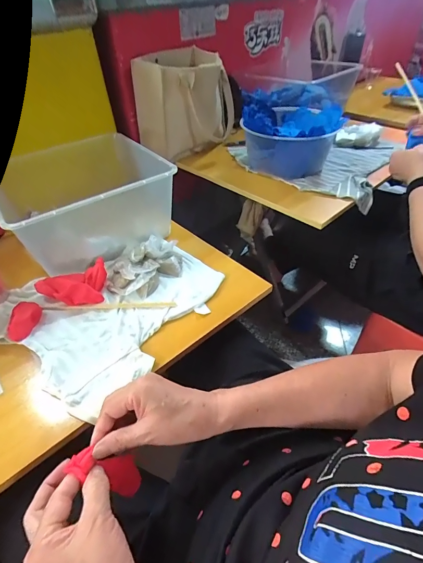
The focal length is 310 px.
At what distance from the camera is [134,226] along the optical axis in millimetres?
651

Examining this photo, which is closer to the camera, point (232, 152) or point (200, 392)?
point (200, 392)

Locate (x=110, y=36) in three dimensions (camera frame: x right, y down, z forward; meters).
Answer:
(-0.248, -0.601, 0.768)

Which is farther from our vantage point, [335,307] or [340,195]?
[335,307]

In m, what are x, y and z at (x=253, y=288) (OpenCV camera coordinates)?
(0.074, 0.012, 0.546)

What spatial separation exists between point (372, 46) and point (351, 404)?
175.5cm

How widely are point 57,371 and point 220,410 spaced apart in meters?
0.25

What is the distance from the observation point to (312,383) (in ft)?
1.10

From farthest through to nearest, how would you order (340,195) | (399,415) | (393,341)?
(393,341) > (340,195) > (399,415)

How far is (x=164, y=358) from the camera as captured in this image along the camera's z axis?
445 millimetres

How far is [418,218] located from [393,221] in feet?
0.41

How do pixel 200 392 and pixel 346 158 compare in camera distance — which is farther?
pixel 346 158

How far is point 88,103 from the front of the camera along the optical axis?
78.7 cm

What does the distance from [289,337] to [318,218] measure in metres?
0.57

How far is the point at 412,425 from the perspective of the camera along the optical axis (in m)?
0.23

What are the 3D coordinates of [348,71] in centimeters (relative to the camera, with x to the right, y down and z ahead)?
(42.1, -64.6, 96.2)

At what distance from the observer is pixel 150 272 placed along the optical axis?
1.761ft

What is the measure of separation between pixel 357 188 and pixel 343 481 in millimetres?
626

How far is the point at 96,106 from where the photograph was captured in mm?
806

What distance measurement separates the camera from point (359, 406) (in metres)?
0.34

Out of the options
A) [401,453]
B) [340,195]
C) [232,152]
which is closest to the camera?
[401,453]

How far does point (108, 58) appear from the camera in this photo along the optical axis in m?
0.81

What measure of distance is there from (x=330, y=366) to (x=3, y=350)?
1.506 feet
